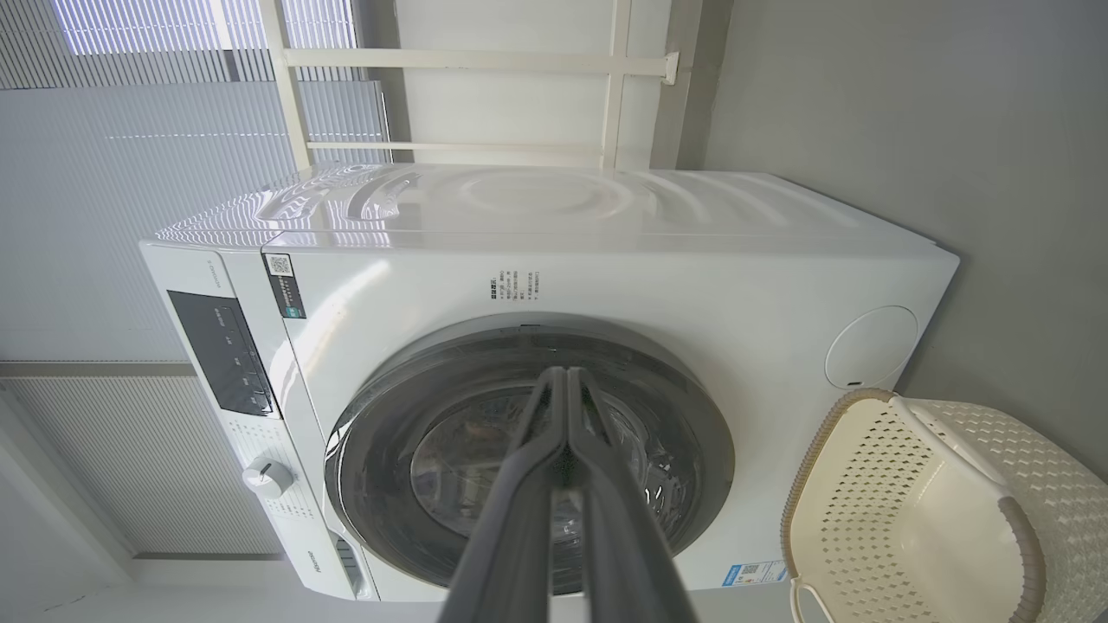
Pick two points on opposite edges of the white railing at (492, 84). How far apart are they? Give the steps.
Real size ≈ 75.7 cm
Edge pixels: (277, 84), (623, 84)
Size in the image = 623 - 277 = 346 px
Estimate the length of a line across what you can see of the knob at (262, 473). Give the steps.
Real size ≈ 5.1 cm
Edge pixels: (251, 462), (282, 493)
Size in the image = sqrt((282 - 251)^2 + (493 - 462)^2) = 44 px
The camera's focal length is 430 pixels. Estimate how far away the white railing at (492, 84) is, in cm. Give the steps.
Depth = focal length * real size / size in the image = 430 * 75.7 / 346 = 94.1 cm
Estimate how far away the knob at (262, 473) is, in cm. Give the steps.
Depth = focal length * real size / size in the image = 430 * 5.1 / 44 = 49.8 cm
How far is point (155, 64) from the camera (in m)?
0.92
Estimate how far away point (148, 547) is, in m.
1.67
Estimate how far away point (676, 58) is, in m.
0.91
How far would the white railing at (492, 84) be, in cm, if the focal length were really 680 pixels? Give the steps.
Depth = focal length * real size / size in the image = 680 * 75.7 / 346 = 148.8 cm
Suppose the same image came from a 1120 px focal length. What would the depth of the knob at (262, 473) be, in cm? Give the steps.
Depth = focal length * real size / size in the image = 1120 * 5.1 / 44 = 129.8 cm
